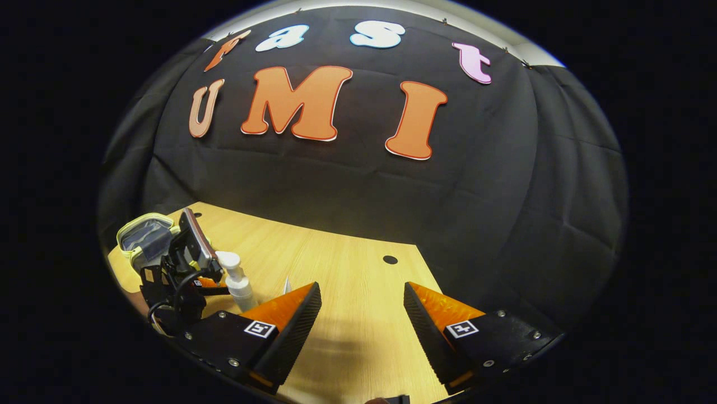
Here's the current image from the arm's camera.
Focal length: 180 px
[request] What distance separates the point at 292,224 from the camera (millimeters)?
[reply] I'd estimate 677 millimeters.
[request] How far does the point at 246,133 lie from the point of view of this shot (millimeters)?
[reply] Roughly 496 millimeters.
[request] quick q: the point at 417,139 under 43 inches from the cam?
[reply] Yes.
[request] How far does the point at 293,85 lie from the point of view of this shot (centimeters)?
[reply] Somewhere near 42.4 centimeters.
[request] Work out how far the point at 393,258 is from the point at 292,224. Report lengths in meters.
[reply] Straight line: 0.416 meters.
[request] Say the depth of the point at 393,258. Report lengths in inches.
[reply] About 24.2 inches from the camera.
